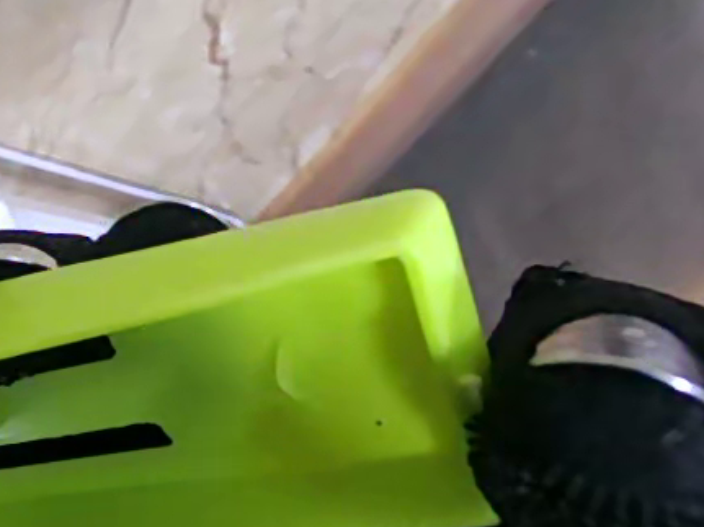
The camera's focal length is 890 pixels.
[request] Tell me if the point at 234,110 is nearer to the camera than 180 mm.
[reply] No
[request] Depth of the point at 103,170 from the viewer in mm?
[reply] Roughly 370 mm
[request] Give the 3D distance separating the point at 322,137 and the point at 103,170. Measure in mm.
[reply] Roughly 155 mm
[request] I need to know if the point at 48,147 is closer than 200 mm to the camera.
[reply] No
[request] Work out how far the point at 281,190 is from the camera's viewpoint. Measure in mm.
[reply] Roughly 523 mm
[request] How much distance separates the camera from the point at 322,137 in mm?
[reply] Roughly 494 mm
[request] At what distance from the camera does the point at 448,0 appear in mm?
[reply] Roughly 444 mm
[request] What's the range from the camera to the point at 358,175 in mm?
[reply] Roughly 501 mm
